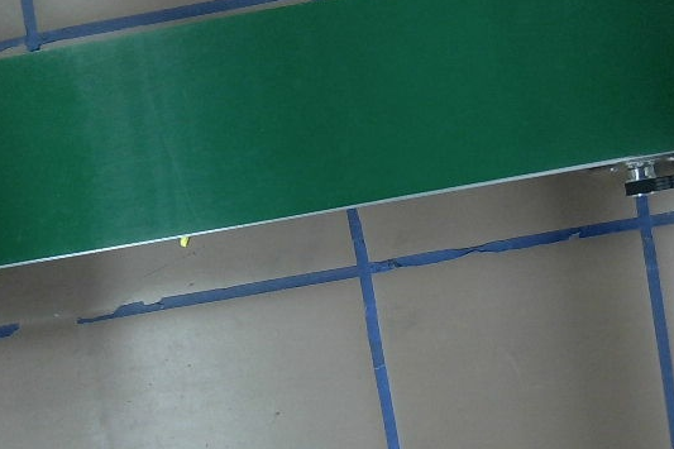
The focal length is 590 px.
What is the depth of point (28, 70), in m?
0.421
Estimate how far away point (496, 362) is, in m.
0.498
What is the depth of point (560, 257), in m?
0.493
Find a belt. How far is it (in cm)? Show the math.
Pixel: (312, 116)
Edges: (316, 2), (350, 204)
Span in the image = sqrt((350 - 316)^2 + (204 - 2)^2) = 205 px
Physical span: about 14.6 cm
Depth = focal length * physical span / span in the image = 590 * 14.6 / 205 = 42.0 cm
